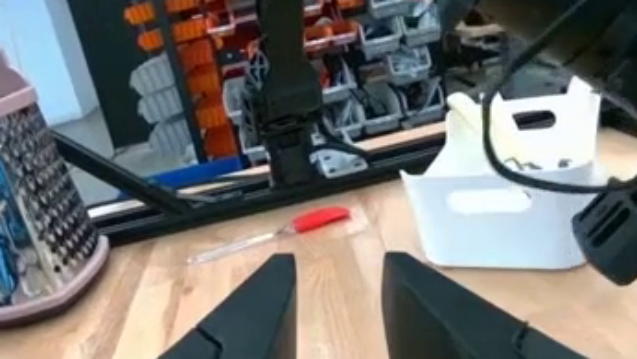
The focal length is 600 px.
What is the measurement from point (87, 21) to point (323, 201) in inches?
154.28

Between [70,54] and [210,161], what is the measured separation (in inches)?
113.50

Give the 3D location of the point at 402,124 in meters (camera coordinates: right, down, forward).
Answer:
(0.317, -0.213, 2.322)

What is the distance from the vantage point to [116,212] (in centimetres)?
71.8

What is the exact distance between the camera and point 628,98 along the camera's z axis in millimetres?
252

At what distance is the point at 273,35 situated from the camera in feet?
1.88

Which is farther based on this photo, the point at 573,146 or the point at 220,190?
the point at 220,190

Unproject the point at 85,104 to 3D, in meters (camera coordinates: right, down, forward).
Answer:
(-2.015, -0.651, 5.007)

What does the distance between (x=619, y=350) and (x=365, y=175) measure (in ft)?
1.22

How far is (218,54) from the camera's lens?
8.227ft

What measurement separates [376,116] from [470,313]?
7.716ft

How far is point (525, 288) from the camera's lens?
0.43 m

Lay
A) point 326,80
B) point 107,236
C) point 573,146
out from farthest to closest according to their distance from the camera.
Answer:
point 326,80, point 107,236, point 573,146

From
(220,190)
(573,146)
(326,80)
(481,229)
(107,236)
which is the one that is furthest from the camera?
(326,80)

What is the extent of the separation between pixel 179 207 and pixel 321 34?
1737 mm

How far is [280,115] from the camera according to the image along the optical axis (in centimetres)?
64.4

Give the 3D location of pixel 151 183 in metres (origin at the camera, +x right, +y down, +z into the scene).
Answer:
(-0.193, 0.004, 0.675)

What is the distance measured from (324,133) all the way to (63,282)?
34.1cm

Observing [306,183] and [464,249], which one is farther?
[306,183]

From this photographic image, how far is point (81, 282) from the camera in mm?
558

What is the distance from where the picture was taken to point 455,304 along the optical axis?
0.272ft

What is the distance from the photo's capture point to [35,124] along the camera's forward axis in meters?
0.56
